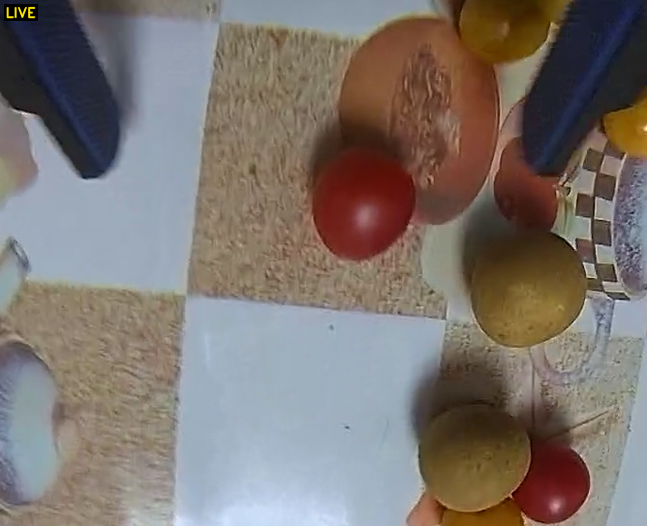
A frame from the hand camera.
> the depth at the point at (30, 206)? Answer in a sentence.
The camera is 13.0 centimetres from the point at (30, 206).
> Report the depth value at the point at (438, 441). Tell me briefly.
Maybe 12.9 centimetres.
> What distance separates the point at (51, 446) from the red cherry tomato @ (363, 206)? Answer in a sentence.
The distance is about 9.4 centimetres.
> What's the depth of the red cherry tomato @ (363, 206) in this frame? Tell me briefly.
12.3 centimetres or so.
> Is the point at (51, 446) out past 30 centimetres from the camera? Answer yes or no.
no
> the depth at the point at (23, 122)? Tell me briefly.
Maybe 12.9 centimetres.
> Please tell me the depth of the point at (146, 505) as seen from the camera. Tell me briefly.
13.5 centimetres.
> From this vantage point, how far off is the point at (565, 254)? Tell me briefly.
Looks like 12.7 centimetres.
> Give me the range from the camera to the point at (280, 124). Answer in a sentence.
That's 13.8 centimetres.
